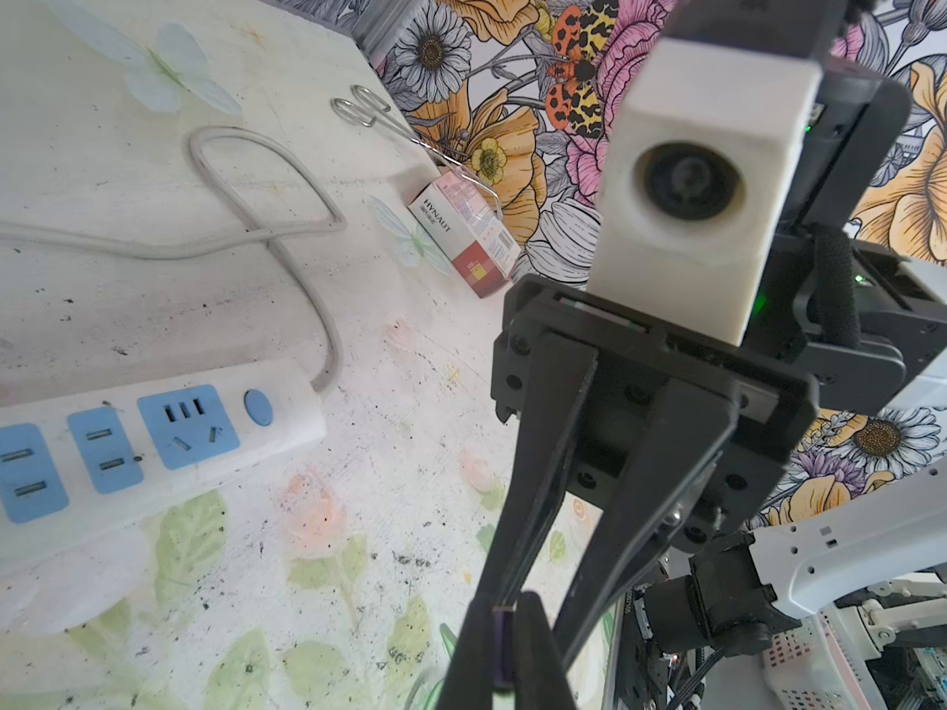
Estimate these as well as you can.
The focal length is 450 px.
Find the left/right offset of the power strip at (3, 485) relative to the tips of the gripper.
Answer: left: 0.176 meters
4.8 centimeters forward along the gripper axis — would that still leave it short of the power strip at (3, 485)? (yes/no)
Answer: yes
